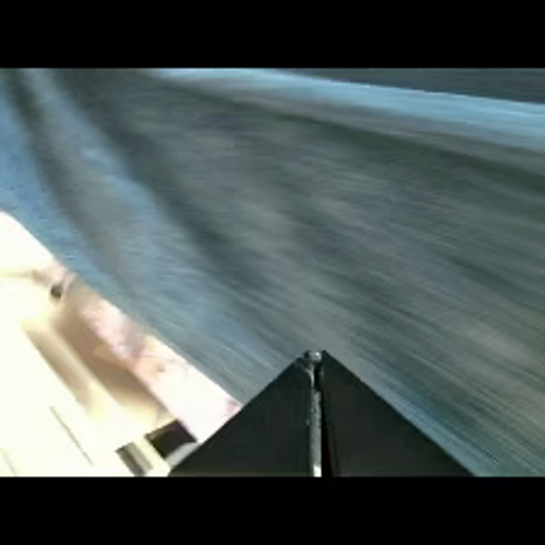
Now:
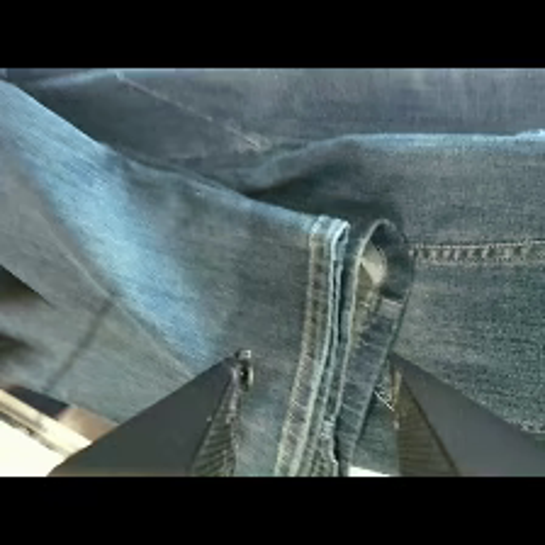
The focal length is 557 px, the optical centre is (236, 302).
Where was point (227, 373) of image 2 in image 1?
on the gripper
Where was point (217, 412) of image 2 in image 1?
on the gripper
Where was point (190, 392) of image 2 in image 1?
on the gripper
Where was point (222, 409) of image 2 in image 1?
on the gripper
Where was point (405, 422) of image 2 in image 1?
on the gripper
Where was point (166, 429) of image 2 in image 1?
on the gripper
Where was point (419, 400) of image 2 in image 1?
on the gripper
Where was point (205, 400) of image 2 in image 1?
on the gripper
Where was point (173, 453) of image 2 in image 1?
on the gripper
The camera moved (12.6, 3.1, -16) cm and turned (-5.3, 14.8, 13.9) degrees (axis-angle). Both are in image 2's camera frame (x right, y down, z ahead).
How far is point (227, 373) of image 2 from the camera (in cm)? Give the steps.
Same point in image 1: it moves with the camera, so can't triangulate
Estimated depth: about 14.7 cm
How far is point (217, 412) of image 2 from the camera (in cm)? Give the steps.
Same point in image 1: it moves with the camera, so can't triangulate
Estimated depth: about 13.1 cm
